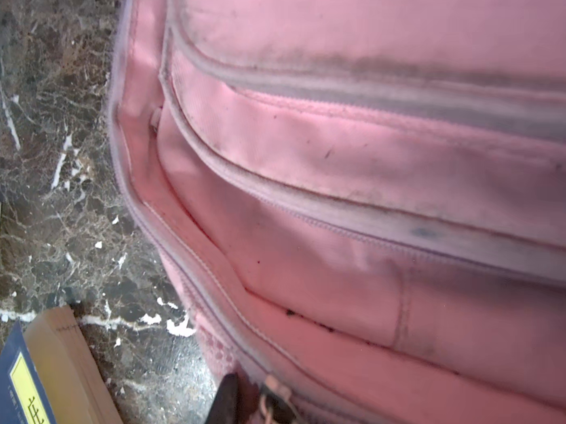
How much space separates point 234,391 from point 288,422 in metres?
0.019

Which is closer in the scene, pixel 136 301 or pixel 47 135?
pixel 136 301

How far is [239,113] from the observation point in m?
0.103

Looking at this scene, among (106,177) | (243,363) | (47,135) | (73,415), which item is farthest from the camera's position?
(47,135)

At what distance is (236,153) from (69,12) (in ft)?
0.697

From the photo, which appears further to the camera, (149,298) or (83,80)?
(83,80)

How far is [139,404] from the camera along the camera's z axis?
5.73 inches

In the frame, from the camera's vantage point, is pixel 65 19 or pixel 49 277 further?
pixel 65 19

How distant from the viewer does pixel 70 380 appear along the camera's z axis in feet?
0.454

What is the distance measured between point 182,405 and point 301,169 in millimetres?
137

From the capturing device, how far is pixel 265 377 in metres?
0.080

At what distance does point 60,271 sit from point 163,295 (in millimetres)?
92

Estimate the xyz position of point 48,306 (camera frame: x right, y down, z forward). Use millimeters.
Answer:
(-170, 64, 173)

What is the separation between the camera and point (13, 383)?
0.485ft

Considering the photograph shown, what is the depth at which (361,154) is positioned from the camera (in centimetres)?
8.6

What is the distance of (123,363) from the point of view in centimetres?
15.2

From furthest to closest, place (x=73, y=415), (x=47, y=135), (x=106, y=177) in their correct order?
(x=47, y=135), (x=106, y=177), (x=73, y=415)

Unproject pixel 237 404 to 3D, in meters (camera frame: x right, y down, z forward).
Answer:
(-0.013, 0.053, 0.076)

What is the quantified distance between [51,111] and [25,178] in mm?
54

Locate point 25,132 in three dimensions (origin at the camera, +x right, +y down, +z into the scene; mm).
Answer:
(-207, -61, 199)

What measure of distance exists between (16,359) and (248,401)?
170mm

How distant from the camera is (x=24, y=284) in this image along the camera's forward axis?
7.15 inches

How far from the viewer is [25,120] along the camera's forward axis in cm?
20.0
